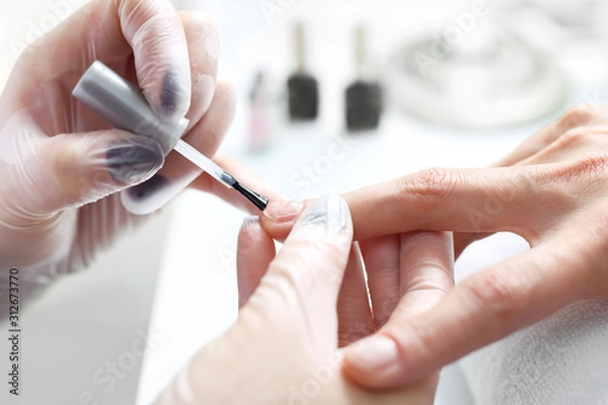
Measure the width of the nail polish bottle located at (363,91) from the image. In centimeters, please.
Probably around 2.4 cm.

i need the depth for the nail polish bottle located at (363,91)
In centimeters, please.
That's 65.3 cm.

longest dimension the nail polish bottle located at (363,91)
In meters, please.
Around 0.073 m, longest side.

